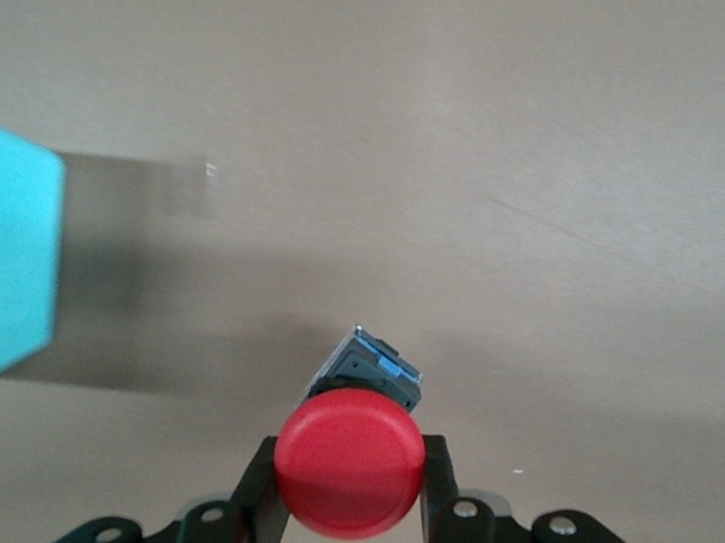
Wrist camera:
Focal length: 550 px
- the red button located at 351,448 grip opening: 0.036 meters
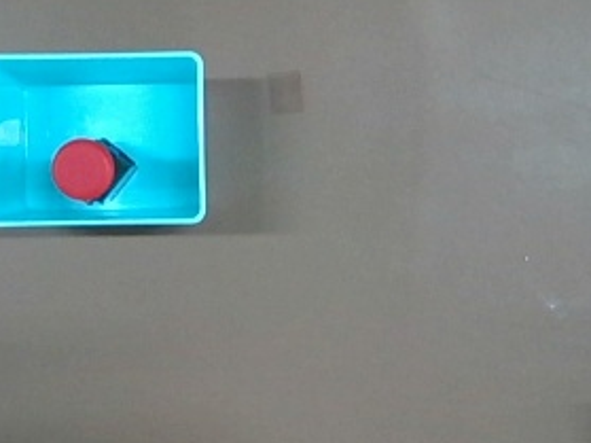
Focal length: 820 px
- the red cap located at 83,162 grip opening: 0.038 meters
